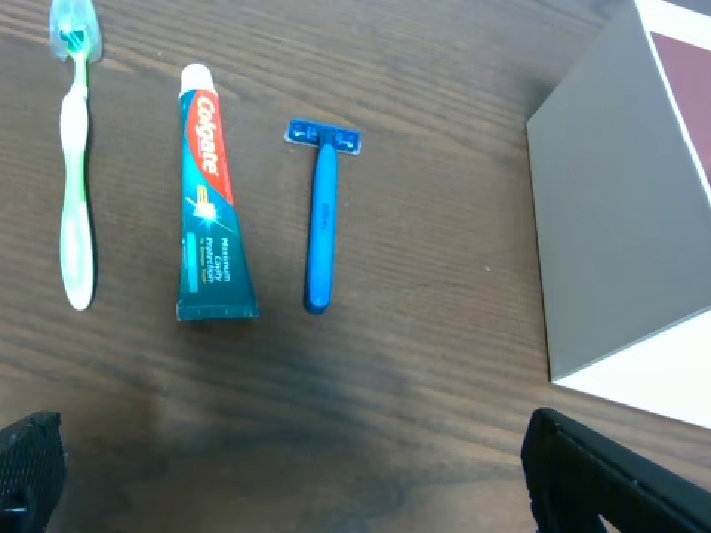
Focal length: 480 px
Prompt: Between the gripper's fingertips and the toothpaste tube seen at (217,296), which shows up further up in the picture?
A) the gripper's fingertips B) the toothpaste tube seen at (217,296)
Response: B

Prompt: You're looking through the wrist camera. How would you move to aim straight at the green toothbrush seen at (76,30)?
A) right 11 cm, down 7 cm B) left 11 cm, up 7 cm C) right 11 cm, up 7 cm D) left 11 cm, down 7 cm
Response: B

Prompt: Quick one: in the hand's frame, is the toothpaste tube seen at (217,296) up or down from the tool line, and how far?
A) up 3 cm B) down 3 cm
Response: B

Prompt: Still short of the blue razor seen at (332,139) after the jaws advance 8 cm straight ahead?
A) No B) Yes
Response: B

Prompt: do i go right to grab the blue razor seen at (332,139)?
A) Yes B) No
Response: A

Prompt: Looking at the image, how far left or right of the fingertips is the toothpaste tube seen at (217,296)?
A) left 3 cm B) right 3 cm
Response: A

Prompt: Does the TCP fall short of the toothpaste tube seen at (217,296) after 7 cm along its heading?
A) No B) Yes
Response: B

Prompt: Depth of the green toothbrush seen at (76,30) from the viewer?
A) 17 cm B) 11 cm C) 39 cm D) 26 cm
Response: D

